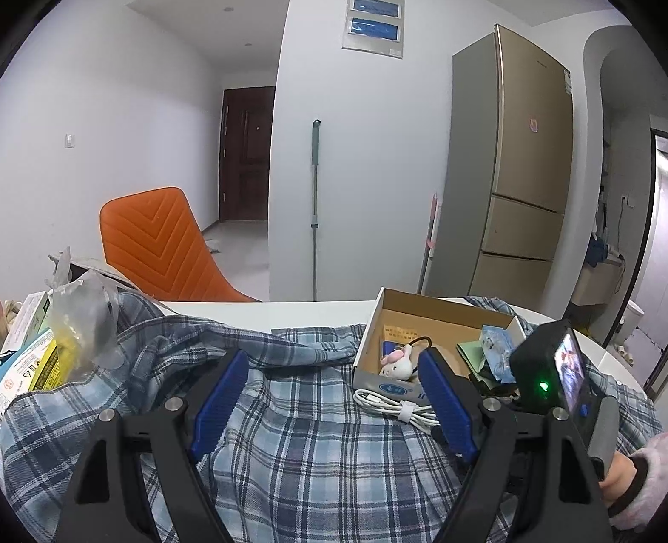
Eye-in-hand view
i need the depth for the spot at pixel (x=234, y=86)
~3070 millimetres

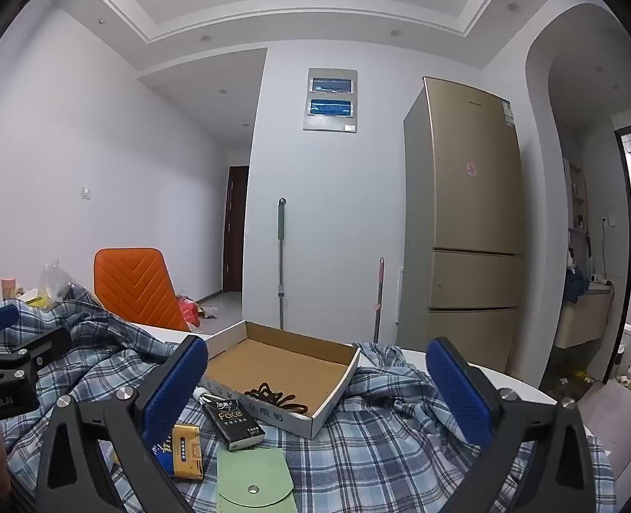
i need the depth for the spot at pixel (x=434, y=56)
~1384 millimetres

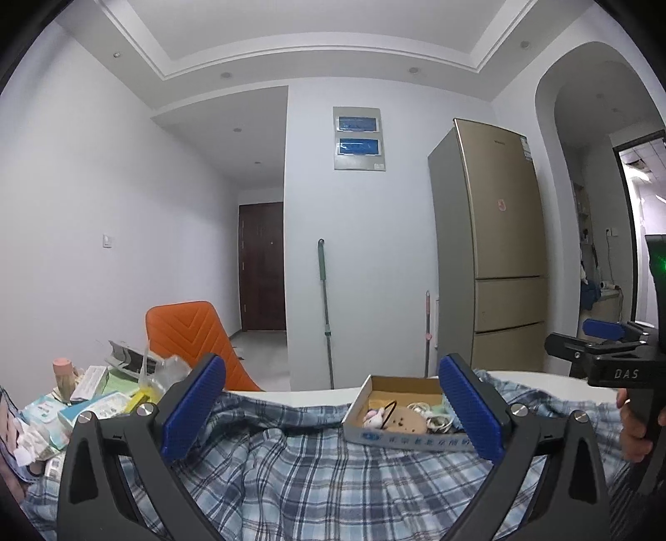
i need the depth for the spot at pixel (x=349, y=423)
~375 millimetres

